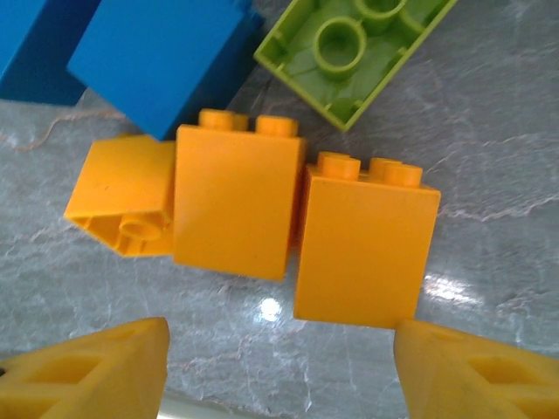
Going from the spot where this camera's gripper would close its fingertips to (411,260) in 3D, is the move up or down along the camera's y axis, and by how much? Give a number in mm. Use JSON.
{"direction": "up", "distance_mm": 21}

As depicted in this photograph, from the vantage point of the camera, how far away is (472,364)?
6.9 cm

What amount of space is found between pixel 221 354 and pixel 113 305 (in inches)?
1.93

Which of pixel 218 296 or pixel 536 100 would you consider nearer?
pixel 536 100

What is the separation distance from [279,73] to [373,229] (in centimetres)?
4.7

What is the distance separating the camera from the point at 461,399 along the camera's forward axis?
62mm

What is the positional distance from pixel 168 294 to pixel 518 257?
12.7cm

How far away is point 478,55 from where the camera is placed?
4.01 inches

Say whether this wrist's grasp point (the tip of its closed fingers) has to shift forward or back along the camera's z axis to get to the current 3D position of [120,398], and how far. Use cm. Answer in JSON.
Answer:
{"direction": "back", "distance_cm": 2.7}

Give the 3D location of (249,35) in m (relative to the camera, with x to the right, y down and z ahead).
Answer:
(-0.009, -0.045, 0.090)

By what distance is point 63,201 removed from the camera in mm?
133

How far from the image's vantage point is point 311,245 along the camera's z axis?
0.09m

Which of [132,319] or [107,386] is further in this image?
[132,319]

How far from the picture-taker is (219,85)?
3.83 inches

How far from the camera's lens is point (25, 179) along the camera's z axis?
13.3 centimetres

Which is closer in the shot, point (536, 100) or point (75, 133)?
point (536, 100)

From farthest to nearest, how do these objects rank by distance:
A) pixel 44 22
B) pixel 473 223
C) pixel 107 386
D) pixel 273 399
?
1. pixel 273 399
2. pixel 473 223
3. pixel 44 22
4. pixel 107 386

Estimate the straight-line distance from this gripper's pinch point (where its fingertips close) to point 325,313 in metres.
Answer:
0.01

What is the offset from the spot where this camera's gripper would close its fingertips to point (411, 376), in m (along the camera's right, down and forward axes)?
(0.032, 0.007, -0.009)

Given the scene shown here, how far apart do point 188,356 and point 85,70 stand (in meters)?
0.11

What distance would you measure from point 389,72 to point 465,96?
0.04 m

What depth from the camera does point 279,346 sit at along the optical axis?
132 millimetres

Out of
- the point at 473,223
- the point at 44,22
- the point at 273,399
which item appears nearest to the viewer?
the point at 44,22

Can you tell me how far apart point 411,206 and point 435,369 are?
0.04 meters

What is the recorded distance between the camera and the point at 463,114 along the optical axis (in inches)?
4.17

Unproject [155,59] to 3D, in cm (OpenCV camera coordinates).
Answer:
(-3.2, -3.7, 8.4)

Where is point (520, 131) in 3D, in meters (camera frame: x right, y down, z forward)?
(0.073, -0.023, 0.104)
